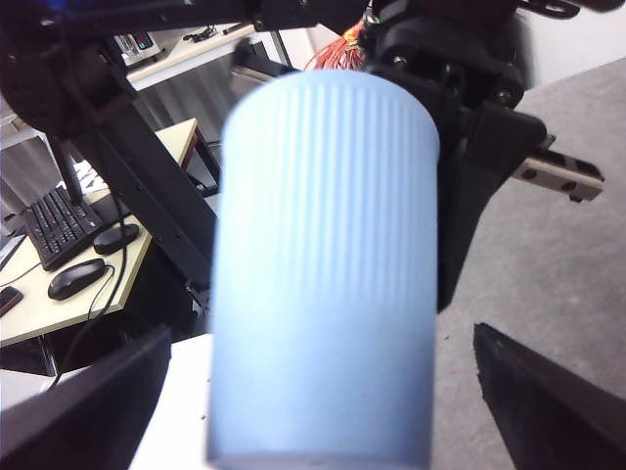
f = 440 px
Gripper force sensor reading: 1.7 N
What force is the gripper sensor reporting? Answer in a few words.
1.7 N
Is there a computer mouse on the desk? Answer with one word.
Yes
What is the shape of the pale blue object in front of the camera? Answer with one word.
Cylindrical
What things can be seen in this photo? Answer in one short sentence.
A pale blue ribbed object, black robot parts, red wires, and a desk with a keyboard and mice are in view.
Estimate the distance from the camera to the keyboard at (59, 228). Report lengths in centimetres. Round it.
roughly 113cm
